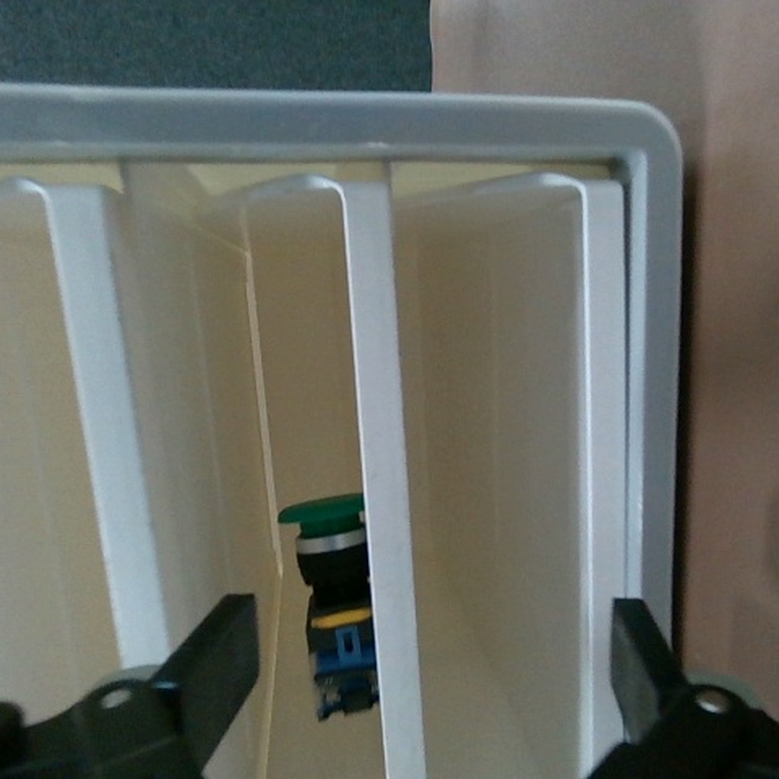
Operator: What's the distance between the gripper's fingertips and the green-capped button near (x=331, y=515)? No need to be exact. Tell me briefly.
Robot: approx 9 centimeters
